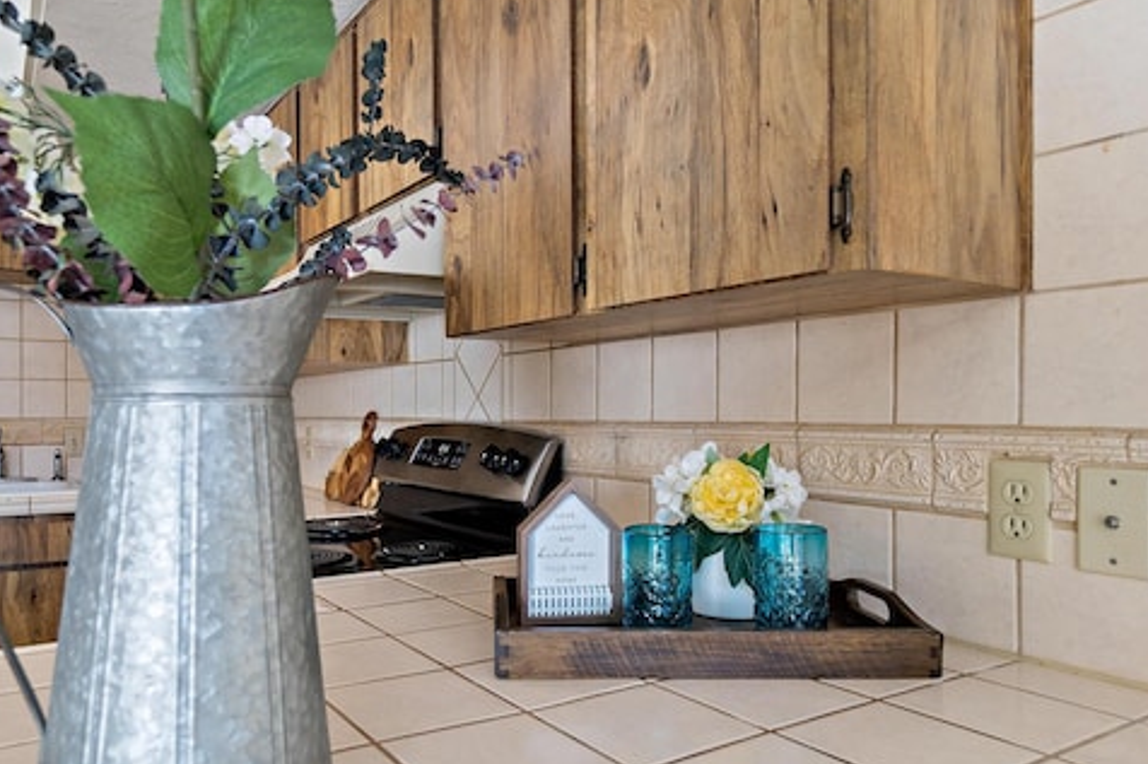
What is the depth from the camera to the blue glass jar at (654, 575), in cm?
89.6
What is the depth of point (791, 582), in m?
0.876
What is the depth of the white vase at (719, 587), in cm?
92.7
